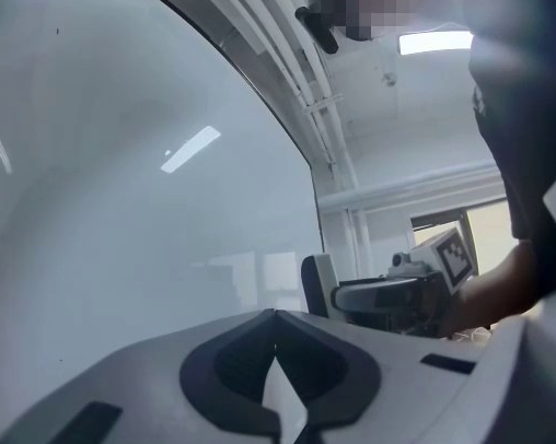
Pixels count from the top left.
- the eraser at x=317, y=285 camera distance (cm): 16
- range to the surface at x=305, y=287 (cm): 17
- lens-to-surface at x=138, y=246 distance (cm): 11
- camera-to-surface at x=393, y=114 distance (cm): 198
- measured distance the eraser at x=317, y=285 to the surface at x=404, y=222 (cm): 239
